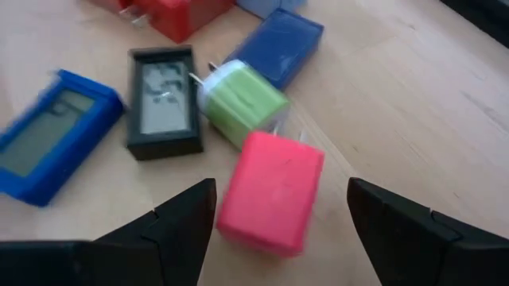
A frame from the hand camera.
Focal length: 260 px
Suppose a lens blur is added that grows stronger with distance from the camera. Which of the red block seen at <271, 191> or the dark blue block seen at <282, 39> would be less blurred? the red block
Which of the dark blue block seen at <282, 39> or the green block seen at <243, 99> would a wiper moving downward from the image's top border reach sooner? the dark blue block
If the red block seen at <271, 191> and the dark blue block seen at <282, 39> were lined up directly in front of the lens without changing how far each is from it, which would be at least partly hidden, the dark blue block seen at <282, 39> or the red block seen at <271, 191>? the dark blue block
